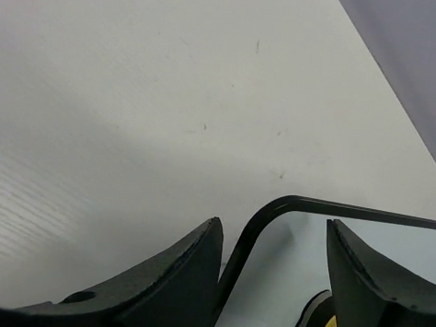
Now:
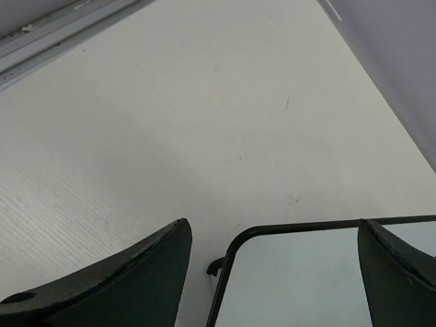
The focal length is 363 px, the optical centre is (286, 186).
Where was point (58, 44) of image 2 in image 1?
out of view
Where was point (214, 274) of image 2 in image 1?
hidden
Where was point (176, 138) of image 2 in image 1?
[106, 101]
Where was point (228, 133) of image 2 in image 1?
[184, 89]
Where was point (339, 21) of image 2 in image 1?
out of view
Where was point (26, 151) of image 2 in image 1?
out of view
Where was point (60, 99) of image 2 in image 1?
out of view
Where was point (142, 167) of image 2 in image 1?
[55, 152]
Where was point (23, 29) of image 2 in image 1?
out of view
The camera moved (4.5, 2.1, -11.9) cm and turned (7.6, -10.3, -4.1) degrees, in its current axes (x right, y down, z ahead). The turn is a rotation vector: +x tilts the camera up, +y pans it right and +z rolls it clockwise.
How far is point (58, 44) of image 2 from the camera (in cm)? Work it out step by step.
In image 1: out of view, so can't triangulate
Depth by eye ≈ 34.1 cm
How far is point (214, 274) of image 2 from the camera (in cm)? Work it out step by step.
In image 1: hidden, so can't triangulate
Depth by eye ≈ 38.7 cm
